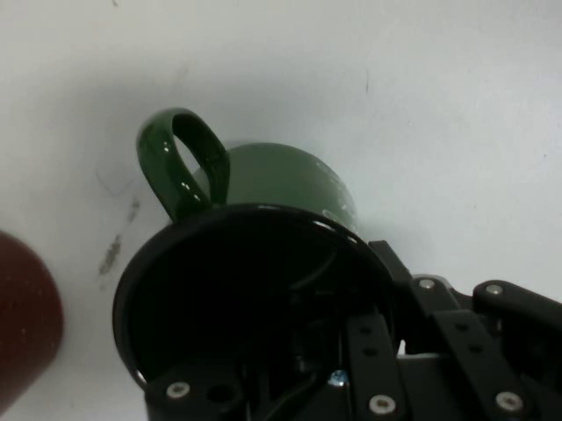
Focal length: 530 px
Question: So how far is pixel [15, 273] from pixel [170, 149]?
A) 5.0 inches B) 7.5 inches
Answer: A

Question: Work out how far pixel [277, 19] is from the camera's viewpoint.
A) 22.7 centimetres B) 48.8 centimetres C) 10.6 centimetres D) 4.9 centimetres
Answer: A

